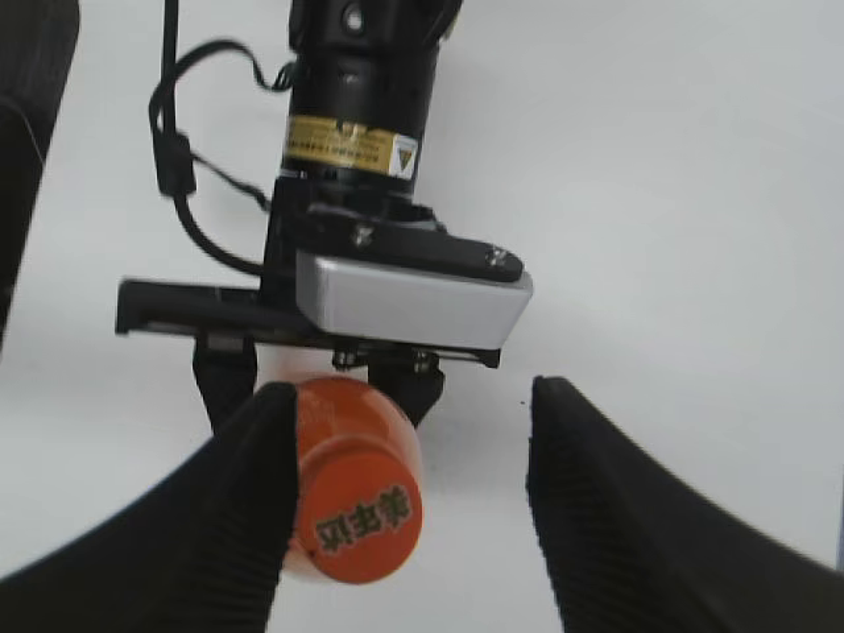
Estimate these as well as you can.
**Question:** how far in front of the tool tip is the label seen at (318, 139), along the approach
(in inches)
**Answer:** Around 5.5 inches.

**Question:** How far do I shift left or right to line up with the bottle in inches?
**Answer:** 0.5 inches left.

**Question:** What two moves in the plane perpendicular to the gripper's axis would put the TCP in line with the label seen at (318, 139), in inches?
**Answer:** 1.3 inches left; 1.0 inches up.

